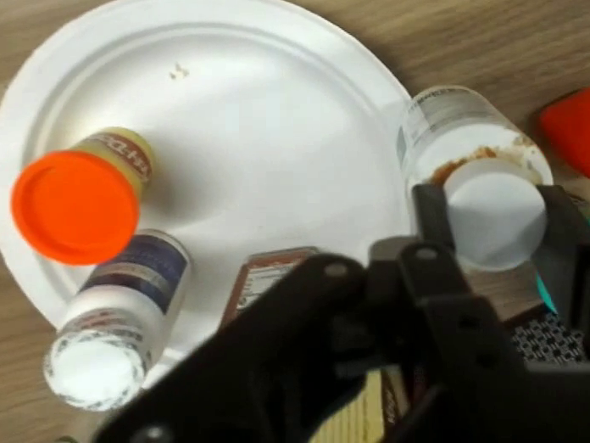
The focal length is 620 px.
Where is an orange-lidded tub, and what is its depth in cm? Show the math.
Position in the image: (77, 202)
Opposite edges: (67, 150), (113, 256)
Span in pixels = √((113 − 67)² + (256 − 150)²) = 116 px
Actual span ≈ 5.0 cm
Depth = focal length × actual span / span in pixels = 620 × 5.0 / 116 = 26.7 cm
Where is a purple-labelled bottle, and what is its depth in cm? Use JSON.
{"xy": [122, 319], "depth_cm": 25.8}
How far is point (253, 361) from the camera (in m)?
0.094
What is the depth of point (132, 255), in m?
0.299
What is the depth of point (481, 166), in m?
0.163
